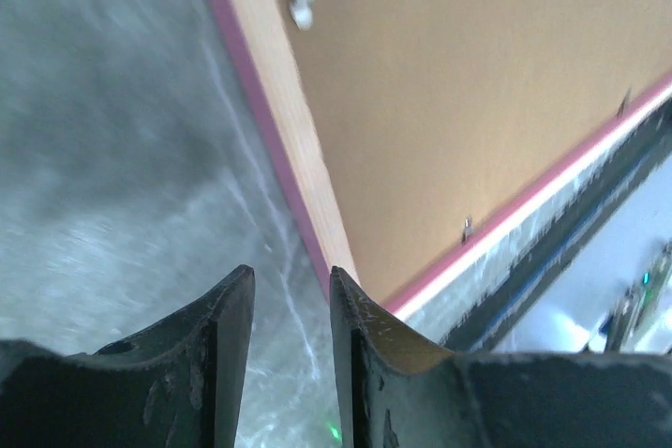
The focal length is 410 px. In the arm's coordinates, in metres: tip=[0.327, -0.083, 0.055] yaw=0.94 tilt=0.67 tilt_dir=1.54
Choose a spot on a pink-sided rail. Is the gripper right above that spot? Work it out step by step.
Pink-sided rail: pixel (455, 261)
Where the gripper would land: (235, 217)
Error right in the image ≈ 0.162 m
Error up in the image ≈ -0.079 m
Image right, in the arm's axes = (cos(yaw), sin(yaw)) = (cos(0.94), sin(0.94)) = (0.590, 0.808)
Image up, in the arm's axes = (-sin(yaw), cos(yaw)) = (-0.808, 0.590)
Move = error right × image right + error up × image up = 0.162 × (0.590, 0.808) + (-0.079) × (-0.808, 0.590) = (0.159, 0.084) m
Goal = tip + move = (0.327, -0.083) + (0.159, 0.084) = (0.486, 0.001) m
Distance to move = √(0.159² + 0.084²) = 0.180 m
Lined up (within 0.02 m)? 0.180 ≥ 0.02, so no
